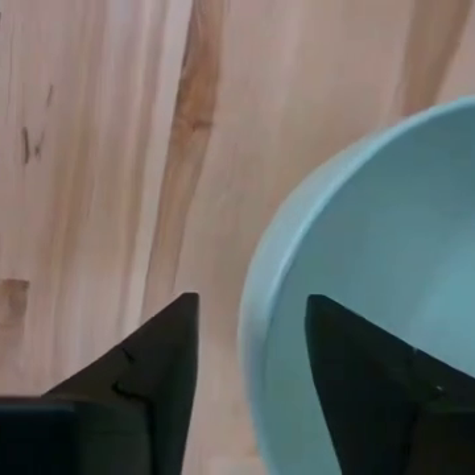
The up/down offset of the teal bowl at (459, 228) from the tool axis, in the end effector's frame, is 0.003 metres up.
The axial distance from the jaws to the teal bowl is 0.062 metres.
The left/right displacement of the teal bowl relative to the tool tip is 0.084 metres to the right.
